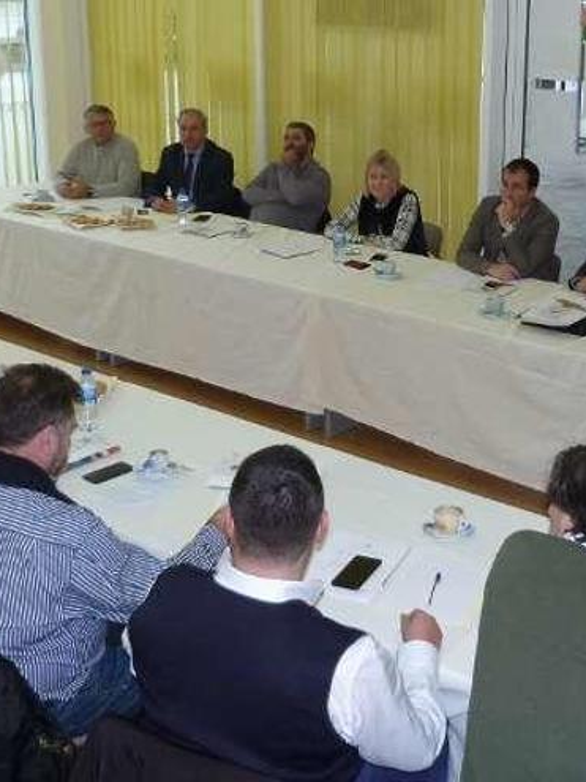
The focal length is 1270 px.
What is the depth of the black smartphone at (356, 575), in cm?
285.7
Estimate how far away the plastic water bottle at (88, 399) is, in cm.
383.8
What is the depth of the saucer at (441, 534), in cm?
306.8
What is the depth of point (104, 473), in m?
3.433
